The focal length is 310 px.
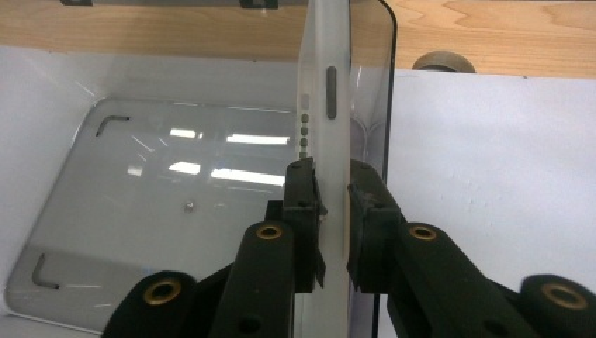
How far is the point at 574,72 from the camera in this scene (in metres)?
0.235

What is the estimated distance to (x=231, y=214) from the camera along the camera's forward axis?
20.2 cm

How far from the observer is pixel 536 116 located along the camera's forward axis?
204 mm

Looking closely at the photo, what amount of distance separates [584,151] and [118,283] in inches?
12.09

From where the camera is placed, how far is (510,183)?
0.622 ft

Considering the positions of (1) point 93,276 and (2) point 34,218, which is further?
(2) point 34,218

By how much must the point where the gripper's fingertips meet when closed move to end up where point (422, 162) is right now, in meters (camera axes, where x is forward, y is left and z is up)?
(0.089, -0.074, 0.010)

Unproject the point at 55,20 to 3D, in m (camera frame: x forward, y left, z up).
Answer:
(0.306, 0.244, 0.149)

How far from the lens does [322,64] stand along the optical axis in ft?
0.290

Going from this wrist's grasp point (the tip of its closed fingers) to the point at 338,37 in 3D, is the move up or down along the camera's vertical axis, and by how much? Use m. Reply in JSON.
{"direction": "up", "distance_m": 0.044}

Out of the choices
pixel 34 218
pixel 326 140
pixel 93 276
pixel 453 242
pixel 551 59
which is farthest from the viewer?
pixel 551 59

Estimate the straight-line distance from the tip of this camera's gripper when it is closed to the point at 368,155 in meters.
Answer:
0.101

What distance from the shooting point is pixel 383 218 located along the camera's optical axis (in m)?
0.075

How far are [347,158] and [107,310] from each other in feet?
0.620

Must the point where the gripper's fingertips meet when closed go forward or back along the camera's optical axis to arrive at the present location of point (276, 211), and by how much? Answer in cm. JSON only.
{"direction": "back", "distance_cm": 2.5}

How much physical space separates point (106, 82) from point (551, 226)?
1.117 feet

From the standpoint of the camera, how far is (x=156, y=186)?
0.216 m

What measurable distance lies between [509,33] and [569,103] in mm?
87

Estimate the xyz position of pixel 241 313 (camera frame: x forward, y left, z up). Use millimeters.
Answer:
(50, 9, -24)

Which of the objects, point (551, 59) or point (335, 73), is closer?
point (335, 73)

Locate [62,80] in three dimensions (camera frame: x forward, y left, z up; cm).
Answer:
(26.6, 20.6, 7.7)

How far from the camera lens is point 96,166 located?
229 mm

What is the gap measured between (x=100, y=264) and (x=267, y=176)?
0.124 metres

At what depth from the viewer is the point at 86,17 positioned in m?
0.301

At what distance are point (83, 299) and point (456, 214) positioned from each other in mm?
240

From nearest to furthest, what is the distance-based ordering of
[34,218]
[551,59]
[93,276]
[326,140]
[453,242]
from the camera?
[453,242] → [326,140] → [93,276] → [34,218] → [551,59]
